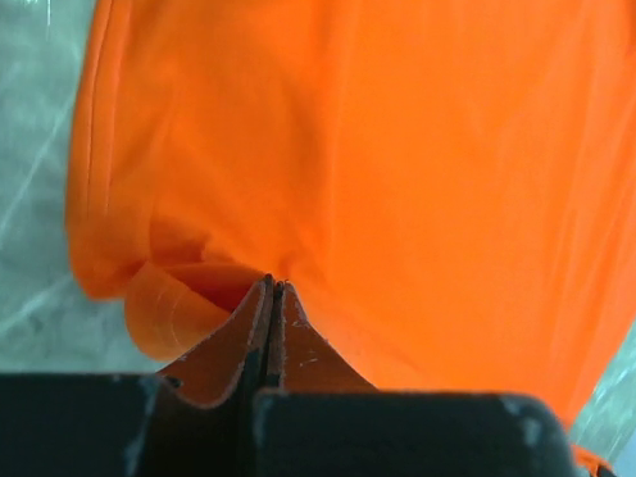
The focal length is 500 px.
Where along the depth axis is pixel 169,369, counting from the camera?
3.2 inches.
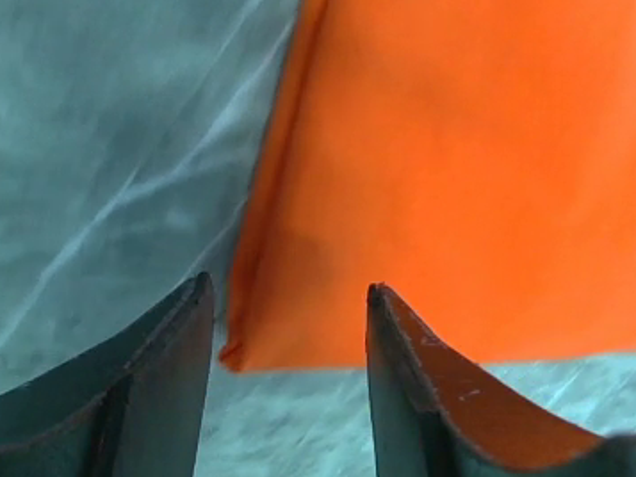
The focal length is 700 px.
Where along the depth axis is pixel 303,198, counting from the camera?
7.0 inches.
